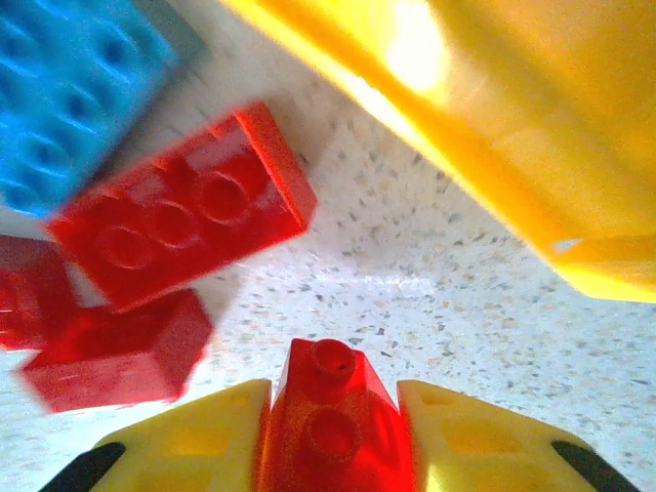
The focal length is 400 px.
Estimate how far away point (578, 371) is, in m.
0.14
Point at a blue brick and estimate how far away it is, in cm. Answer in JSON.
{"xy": [85, 64], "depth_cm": 8.5}
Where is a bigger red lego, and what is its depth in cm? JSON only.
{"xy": [338, 436], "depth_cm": 6.6}
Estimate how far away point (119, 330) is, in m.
0.12
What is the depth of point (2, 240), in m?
0.13
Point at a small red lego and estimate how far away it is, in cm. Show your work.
Position in the image: (227, 195)
Edges: (153, 159), (212, 270)
Span in pixels = √((212 - 153)² + (270 - 159)²) = 126 px
Physical span ≈ 3.0 cm
Depth = focal length × physical span / span in pixels = 400 × 3.0 / 126 = 9.5 cm
